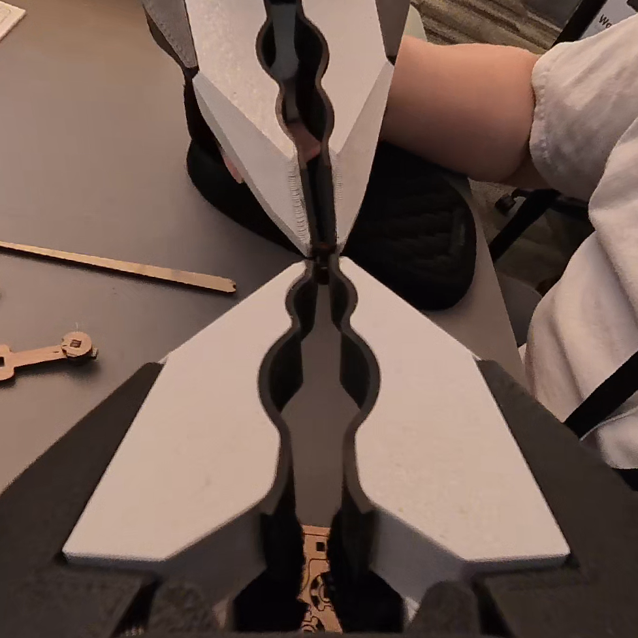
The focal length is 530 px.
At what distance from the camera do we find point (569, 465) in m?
0.08

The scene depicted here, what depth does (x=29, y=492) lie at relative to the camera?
0.242ft

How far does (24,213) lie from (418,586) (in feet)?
0.77

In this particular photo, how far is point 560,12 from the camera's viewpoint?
3746mm

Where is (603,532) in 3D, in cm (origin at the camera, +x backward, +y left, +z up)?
(-6.7, -3.6, -2.7)

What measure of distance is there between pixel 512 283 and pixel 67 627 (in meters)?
0.55

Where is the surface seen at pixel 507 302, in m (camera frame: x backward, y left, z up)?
(-0.523, -0.189, 0.018)

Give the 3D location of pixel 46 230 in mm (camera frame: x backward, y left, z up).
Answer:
(-234, 121, 40)

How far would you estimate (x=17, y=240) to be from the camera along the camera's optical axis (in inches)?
8.88

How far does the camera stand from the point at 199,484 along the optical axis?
74 millimetres

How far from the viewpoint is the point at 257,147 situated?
0.482 feet

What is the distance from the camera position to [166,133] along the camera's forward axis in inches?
11.93

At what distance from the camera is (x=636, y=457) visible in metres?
0.24

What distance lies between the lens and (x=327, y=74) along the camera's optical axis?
15.7 centimetres
